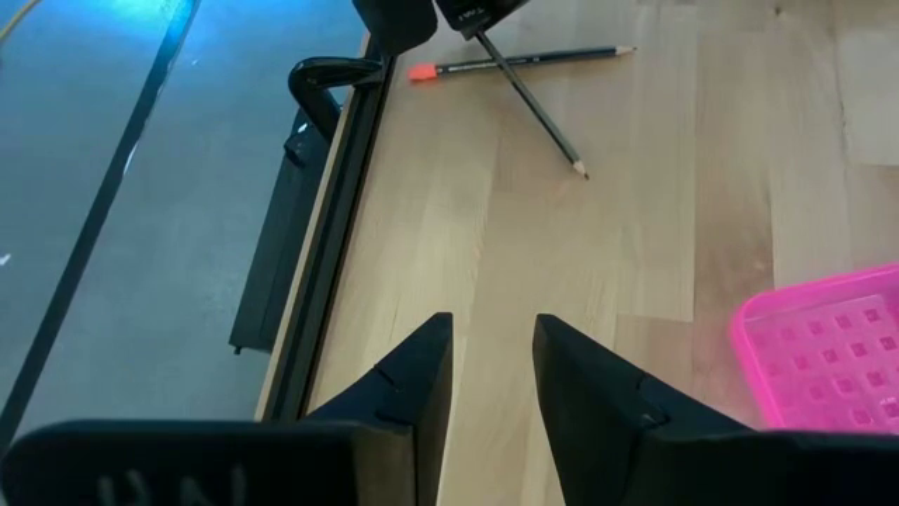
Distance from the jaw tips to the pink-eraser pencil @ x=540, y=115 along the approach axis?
approximately 262 millimetres
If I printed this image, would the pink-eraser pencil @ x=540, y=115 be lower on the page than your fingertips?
no
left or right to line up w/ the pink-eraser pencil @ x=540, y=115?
right
